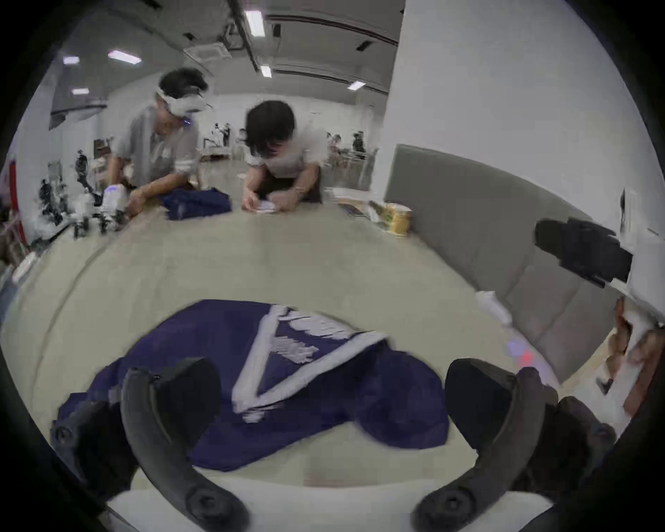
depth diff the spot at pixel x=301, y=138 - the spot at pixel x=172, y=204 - 8.9 inches.
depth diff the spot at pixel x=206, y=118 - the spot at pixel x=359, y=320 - 213.4 inches.
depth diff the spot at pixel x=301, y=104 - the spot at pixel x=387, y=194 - 217.4 inches.
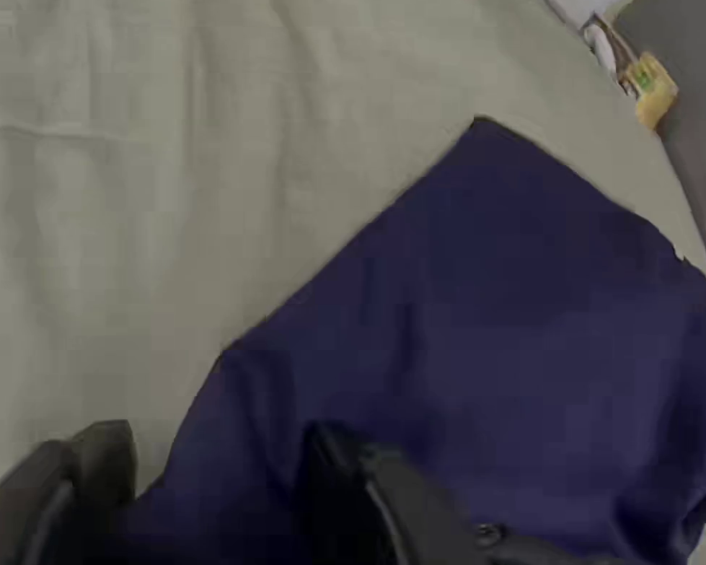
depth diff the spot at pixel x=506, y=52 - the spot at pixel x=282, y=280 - 8.8 inches.
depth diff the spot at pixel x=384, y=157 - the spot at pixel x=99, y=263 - 3.3 inches.
